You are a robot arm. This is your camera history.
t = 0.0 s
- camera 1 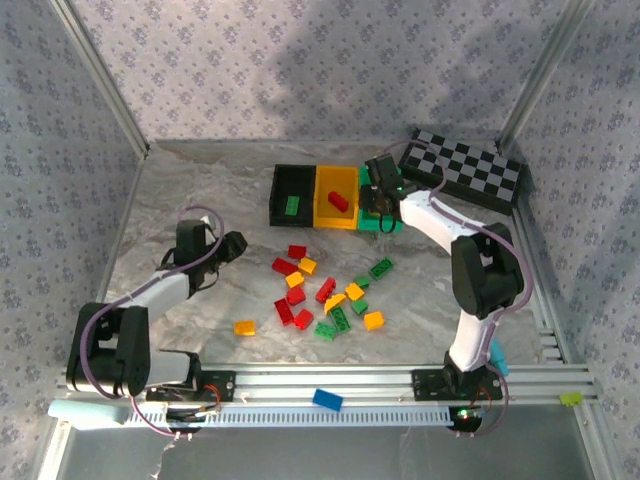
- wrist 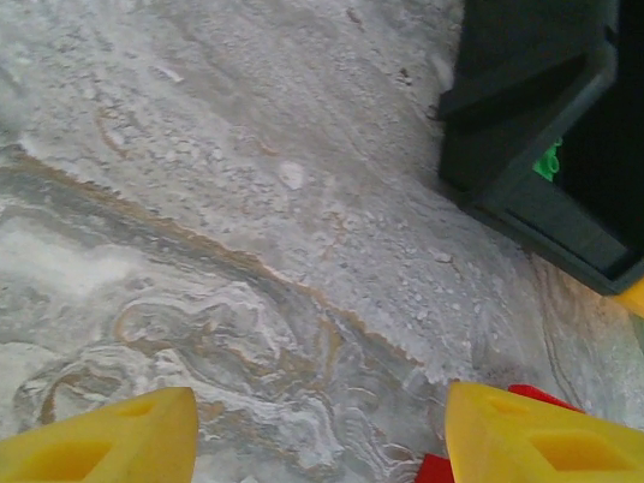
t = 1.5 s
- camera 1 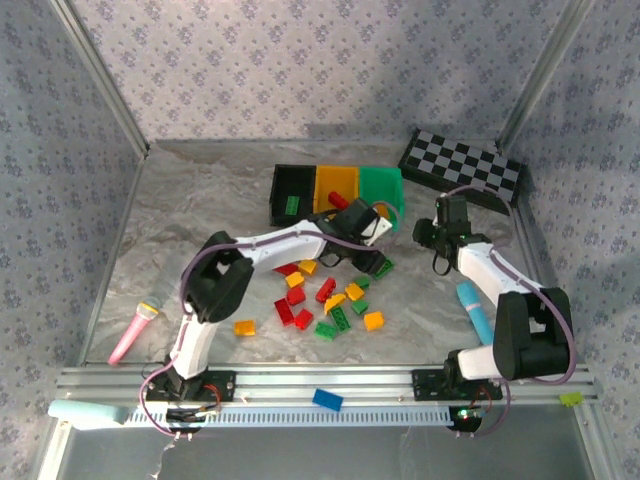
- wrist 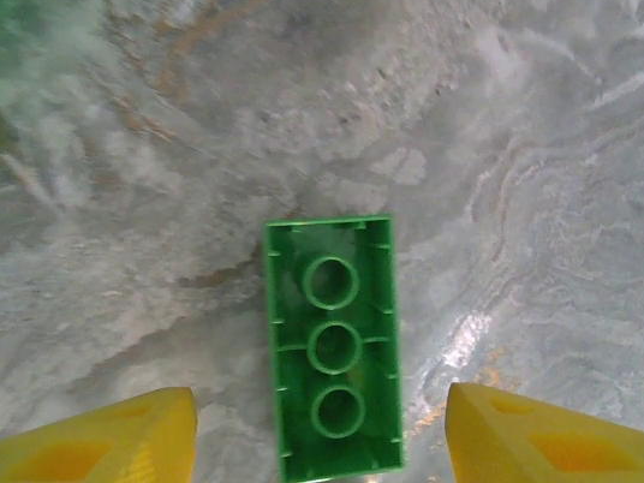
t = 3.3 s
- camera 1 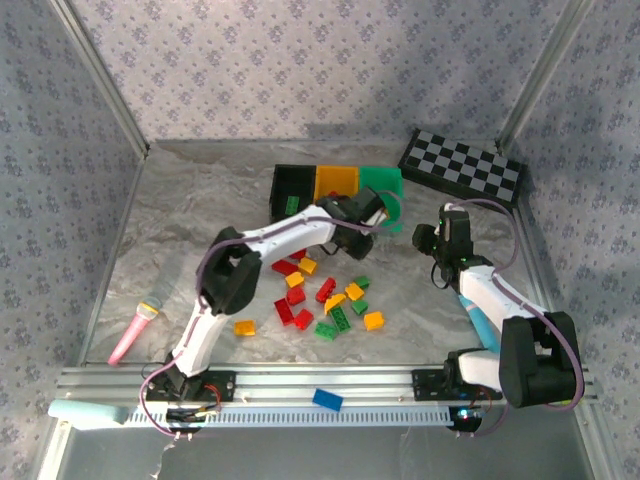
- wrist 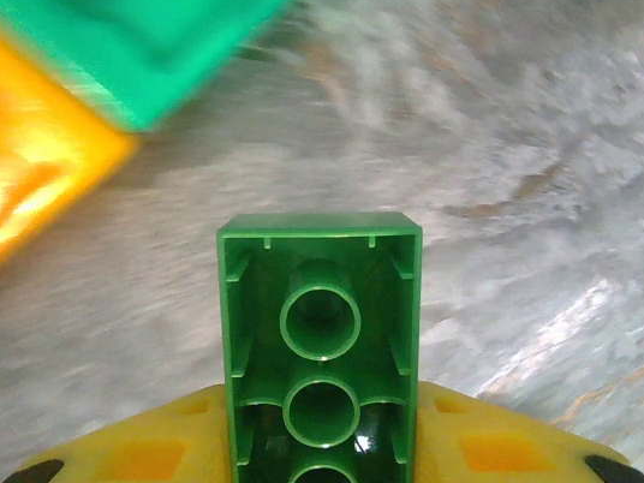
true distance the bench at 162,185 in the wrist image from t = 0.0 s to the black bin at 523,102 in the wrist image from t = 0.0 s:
138 mm.
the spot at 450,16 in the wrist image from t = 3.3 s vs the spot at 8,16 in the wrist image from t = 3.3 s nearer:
The spot at 8,16 in the wrist image from t = 3.3 s.
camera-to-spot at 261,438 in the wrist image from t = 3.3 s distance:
87 mm.
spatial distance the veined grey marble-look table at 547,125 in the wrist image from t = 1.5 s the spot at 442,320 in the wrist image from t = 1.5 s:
69 mm.
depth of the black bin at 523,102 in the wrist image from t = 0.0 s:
183 mm.
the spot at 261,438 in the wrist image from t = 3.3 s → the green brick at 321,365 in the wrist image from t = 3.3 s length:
19 mm.
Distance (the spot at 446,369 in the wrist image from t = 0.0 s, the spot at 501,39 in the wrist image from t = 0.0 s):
148 mm.
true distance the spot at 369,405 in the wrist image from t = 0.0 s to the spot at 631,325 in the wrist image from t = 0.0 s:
234 mm.
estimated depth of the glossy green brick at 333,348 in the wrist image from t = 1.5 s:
124 mm.
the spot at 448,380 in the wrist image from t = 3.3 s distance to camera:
156 mm.
